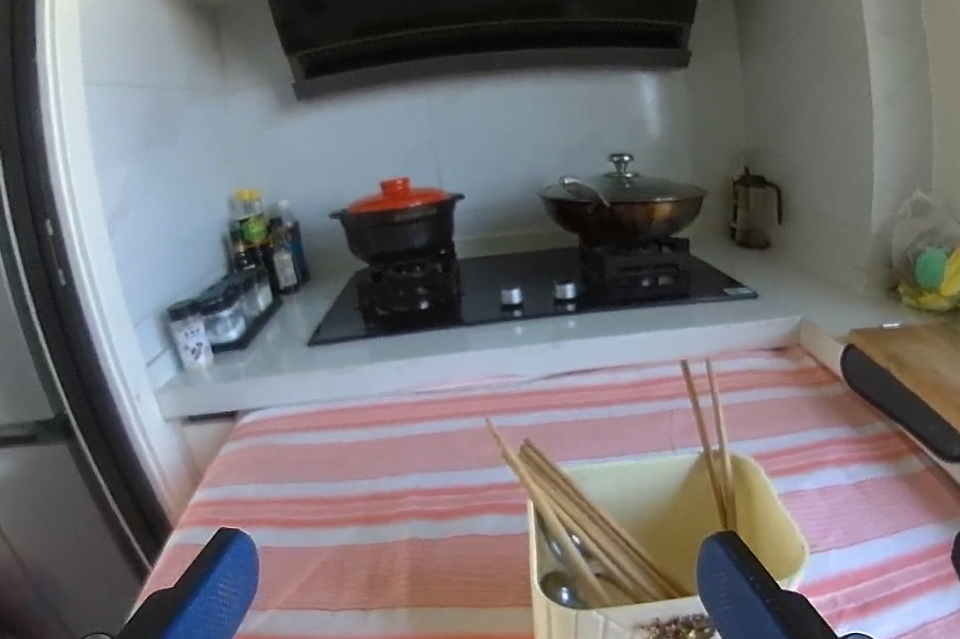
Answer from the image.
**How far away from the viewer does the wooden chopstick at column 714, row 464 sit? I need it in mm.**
About 339mm

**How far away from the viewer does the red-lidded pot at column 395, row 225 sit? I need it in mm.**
About 867mm

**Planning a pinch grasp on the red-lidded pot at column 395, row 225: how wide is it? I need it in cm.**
About 19.6cm

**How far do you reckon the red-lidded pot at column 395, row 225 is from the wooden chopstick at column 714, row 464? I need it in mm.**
About 690mm

